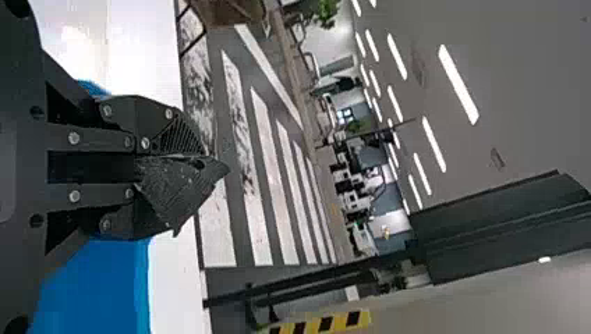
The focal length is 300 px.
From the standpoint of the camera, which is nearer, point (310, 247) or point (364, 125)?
point (310, 247)

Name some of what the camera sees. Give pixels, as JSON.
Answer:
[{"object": "packet", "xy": [177, 188]}]

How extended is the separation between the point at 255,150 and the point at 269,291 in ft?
6.481

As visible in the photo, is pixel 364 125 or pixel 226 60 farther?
pixel 364 125

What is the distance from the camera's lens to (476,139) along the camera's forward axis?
431.3 cm

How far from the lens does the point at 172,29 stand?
0.584m

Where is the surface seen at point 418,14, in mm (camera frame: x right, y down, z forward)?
(1955, -2497, 4956)

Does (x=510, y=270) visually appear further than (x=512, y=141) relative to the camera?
No

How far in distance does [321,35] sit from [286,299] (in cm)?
725.0

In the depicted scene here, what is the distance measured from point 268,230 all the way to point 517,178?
115.87 inches

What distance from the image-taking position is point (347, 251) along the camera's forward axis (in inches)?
279.84

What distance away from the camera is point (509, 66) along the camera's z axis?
3027 millimetres

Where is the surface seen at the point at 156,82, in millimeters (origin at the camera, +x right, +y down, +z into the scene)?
(-228, -132, 479)

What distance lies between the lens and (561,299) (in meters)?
1.712

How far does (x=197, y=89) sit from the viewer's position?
238.9 centimetres

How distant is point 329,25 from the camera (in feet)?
25.496

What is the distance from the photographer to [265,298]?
2.220m

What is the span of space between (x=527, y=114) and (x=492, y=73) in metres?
0.667
